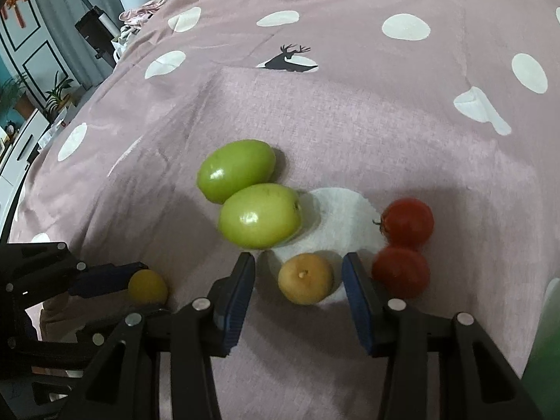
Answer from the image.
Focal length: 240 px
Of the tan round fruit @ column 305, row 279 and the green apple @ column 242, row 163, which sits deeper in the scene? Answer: green apple
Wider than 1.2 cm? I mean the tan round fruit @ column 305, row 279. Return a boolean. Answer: true
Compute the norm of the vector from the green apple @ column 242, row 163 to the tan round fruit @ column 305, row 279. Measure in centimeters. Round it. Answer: 7
